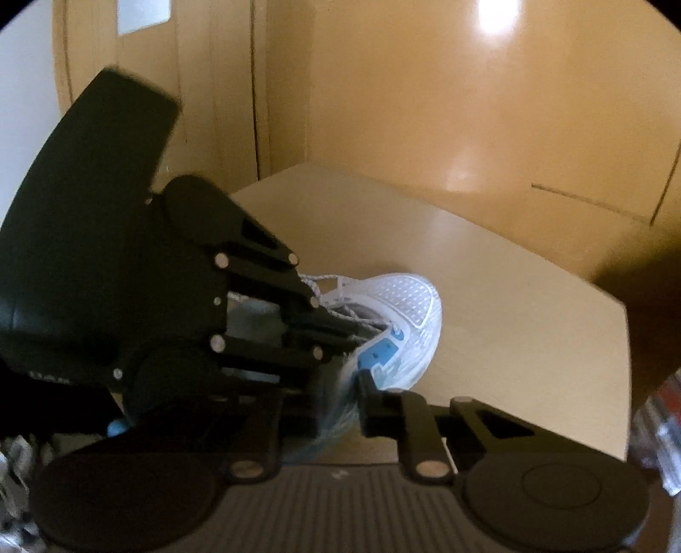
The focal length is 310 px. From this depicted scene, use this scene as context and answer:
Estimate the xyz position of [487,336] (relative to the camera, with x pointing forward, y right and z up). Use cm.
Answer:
(29.6, 14.9, -4.6)

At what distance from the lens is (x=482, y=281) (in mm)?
359

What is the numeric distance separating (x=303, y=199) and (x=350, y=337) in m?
0.34

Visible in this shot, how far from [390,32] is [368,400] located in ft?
1.66

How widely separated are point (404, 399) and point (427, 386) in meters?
0.17

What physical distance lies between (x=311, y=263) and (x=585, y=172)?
524mm

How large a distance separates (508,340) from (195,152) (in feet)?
3.43

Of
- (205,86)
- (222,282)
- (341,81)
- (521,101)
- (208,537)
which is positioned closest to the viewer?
(208,537)

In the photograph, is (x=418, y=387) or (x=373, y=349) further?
(x=418, y=387)

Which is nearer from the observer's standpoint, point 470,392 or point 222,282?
point 222,282

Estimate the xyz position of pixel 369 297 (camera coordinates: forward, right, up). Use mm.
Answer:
(233, 22, -5)

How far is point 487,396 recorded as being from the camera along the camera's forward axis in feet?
0.80

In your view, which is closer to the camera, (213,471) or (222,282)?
(213,471)

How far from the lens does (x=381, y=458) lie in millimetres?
207

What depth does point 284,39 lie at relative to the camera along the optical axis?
491 mm

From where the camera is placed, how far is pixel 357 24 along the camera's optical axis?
0.37 m

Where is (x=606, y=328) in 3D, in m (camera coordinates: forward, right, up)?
(0.306, 0.351, -0.049)

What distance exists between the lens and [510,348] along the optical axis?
0.28 m

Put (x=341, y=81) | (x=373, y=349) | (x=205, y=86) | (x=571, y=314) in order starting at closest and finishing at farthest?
(x=373, y=349)
(x=571, y=314)
(x=341, y=81)
(x=205, y=86)

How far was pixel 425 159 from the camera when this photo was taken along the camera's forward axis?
48.2 centimetres

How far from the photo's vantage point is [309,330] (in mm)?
171

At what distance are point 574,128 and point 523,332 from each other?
1.277 feet

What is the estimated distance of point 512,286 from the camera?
0.36 metres
